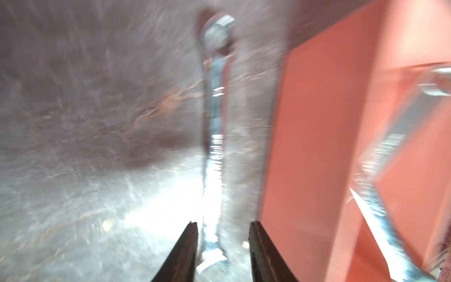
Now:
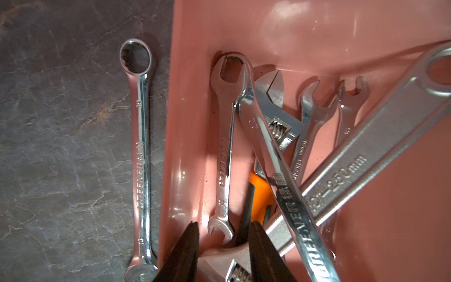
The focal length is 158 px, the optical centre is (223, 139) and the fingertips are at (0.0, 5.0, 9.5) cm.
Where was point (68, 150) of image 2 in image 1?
[117, 152]
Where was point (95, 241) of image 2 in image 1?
[152, 256]
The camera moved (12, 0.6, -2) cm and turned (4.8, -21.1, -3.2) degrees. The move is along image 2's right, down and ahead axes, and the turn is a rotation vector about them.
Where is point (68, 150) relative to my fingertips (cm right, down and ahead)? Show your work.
In image 1: (117, 152)
Lens distortion: small
Corrected for the turn = (117, 152) rotated by (-4.8, 21.1, 3.2) degrees = (186, 159)
Parallax in x = 186 − 68 = 118 px
Pixels from centre = 186 − 223 = -37 px
Depth = (focal length × move right − pixels from centre × move ahead) ÷ parallax = (158 × 12 − (-37) × (-2)) ÷ 118 = (1896 − 74) ÷ 118 = 1822 ÷ 118 = 15.4 cm
Right of the camera = (x − centre x) × depth ÷ focal length = (68 − 223) × 15.4 ÷ 158 = -15.1 cm
Down from the camera = (y − centre y) × depth ÷ focal length = (150 − 139) × 15.4 ÷ 158 = 1.1 cm
Offset = (right, down, depth) − fingertips = (-15.1, 1.1, 15.4) − (0.0, 5.0, 9.5) = (-15.1, -3.9, 5.9) cm
If I closed now, would that point be between the fingertips? no
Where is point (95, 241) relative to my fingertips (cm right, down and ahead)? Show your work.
In image 1: (152, 256)
Lens distortion: small
Corrected for the turn = (152, 256) rotated by (-4.8, 21.1, 3.2) degrees = (206, 262)
Parallax in x = 206 − 95 = 111 px
Pixels from centre = 206 − 223 = -17 px
Depth = (focal length × move right − pixels from centre × move ahead) ÷ parallax = (158 × 12 − (-17) × (-2)) ÷ 111 = (1896 − 34) ÷ 111 = 1862 ÷ 111 = 16.8 cm
Right of the camera ≈ -13.7 cm
Down from the camera ≈ 10.2 cm
Offset = (right, down, depth) − fingertips = (-13.7, 10.2, 16.8) − (0.0, 5.0, 9.5) = (-13.7, 5.2, 7.3) cm
If I closed now, would that point be between the fingertips? no
